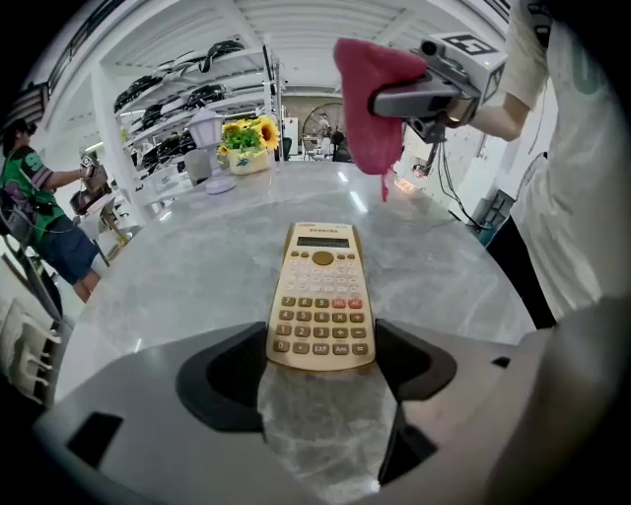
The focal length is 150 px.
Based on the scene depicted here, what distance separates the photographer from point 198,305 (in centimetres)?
11.5

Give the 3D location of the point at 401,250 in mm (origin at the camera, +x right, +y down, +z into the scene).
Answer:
(108, -1, 179)

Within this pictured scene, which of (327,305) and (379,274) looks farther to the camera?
(379,274)

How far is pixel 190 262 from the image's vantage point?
0.495 feet

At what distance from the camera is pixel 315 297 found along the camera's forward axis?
0.11 metres

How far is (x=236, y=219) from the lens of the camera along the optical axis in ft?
0.72

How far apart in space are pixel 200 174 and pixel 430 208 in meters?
1.33

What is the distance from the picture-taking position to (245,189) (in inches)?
12.22

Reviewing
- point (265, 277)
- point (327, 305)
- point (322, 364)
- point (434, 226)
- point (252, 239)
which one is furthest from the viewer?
point (434, 226)

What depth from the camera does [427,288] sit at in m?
0.14

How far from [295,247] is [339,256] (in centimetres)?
4.6

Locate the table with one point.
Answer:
(169,296)

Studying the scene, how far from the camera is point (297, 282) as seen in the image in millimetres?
120

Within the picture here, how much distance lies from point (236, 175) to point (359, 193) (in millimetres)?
378

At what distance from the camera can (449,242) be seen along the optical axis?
0.20m

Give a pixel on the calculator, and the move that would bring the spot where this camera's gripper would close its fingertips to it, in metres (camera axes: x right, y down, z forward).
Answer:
[323, 292], offset (-0.004, -0.021, 0.005)

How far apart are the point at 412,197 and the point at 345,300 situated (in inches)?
13.38

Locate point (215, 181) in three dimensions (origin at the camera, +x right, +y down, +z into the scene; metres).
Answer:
(-0.253, -0.170, 0.303)

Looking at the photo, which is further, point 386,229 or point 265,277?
point 386,229
